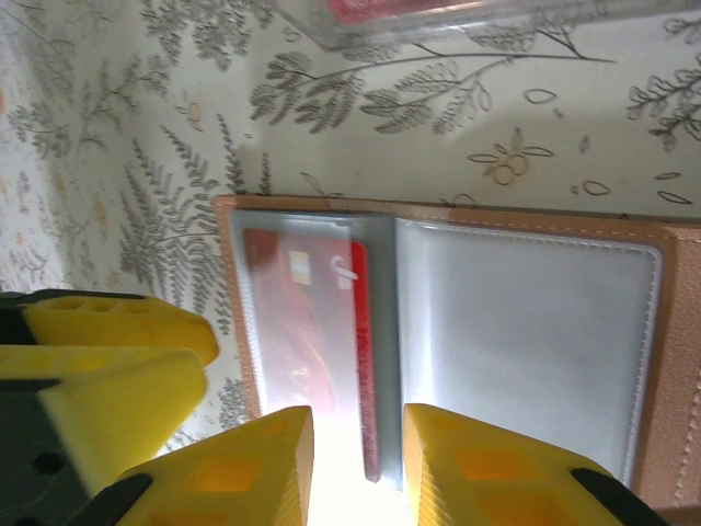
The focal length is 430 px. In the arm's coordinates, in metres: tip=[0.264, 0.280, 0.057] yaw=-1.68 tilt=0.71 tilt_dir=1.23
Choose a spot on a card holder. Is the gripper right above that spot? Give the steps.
Card holder: at (549, 328)
Spot straight below the gripper: (433, 366)
Error right in the picture ≈ 0.029 m
Error up in the picture ≈ 0.020 m
Picture right, in the arm's axes = (cos(yaw), sin(yaw)) = (cos(-1.68), sin(-1.68)) = (-0.109, -0.994)
Picture up, in the arm's axes = (-sin(yaw), cos(yaw)) = (0.994, -0.109)
Move = error right × picture right + error up × picture up = 0.029 × (-0.109, -0.994) + 0.020 × (0.994, -0.109) = (0.017, -0.031) m
Goal = tip + move = (0.264, 0.280) + (0.017, -0.031) = (0.281, 0.249) m
Length of the move = √(0.017² + (-0.031)²) = 0.035 m
Lined up (within 0.02 m)? 0.035 ≥ 0.02, so no
